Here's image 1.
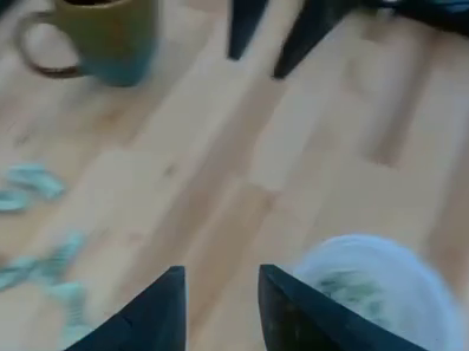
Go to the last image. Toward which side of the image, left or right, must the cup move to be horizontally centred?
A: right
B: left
A
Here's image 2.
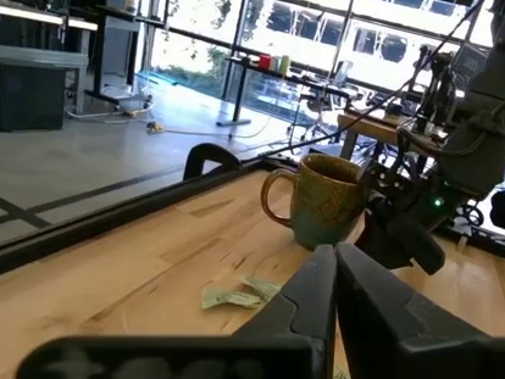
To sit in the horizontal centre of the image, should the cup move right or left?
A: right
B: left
B
